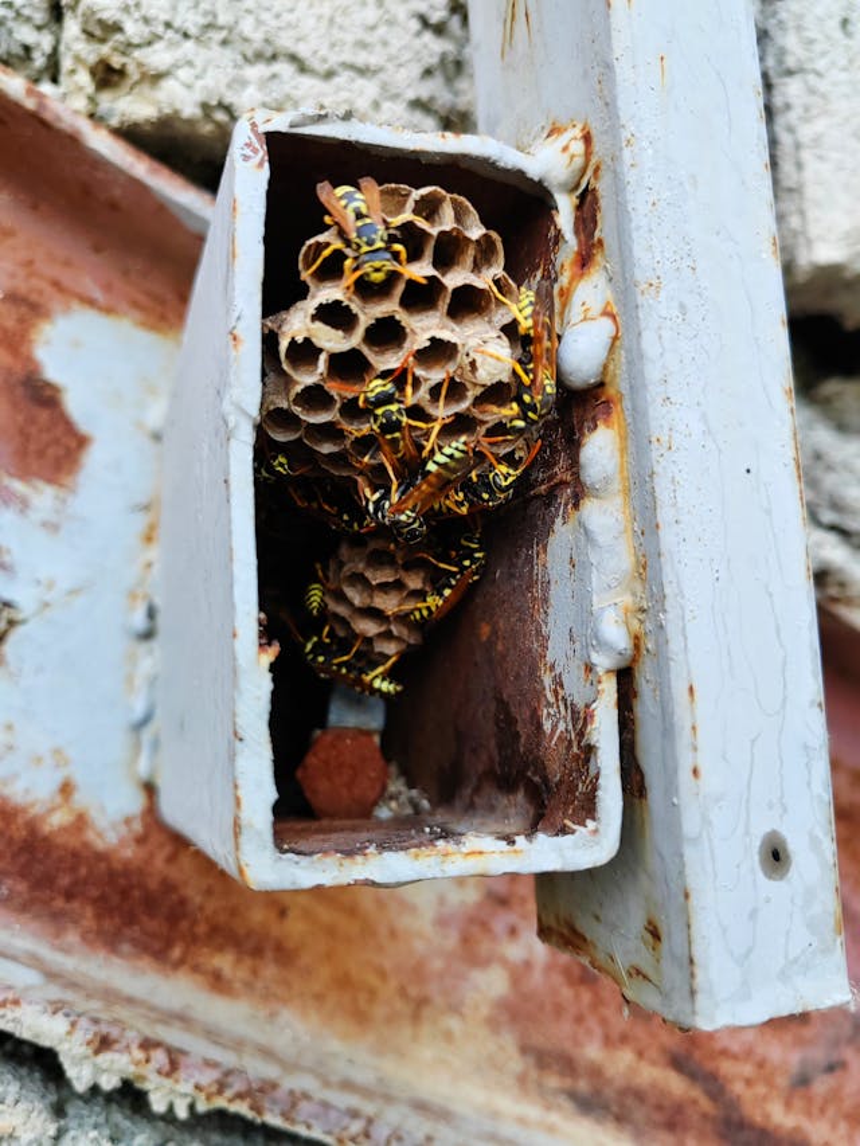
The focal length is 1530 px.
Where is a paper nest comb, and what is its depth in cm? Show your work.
Position in the image: (387, 340)
Edge pixels: (285, 456), (497, 235)
Apparent span = sqrt((497 - 285)**2 + (456 - 235)**2) = 306 px
Physical span ~ 3.2 cm
Depth = focal length * physical span / apparent span = 1530 * 3.2 / 306 = 16.0 cm
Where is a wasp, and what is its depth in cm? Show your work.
Position in the image: (531, 356)
Edge pixels: (528, 427), (542, 280)
Apparent span = sqrt((542 - 528)**2 + (427 - 280)**2) = 148 px
Physical span ~ 1.6 cm
Depth = focal length * physical span / apparent span = 1530 * 1.6 / 148 = 16.5 cm
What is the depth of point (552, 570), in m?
0.17
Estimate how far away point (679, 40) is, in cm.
15.4
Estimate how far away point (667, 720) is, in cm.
15.0
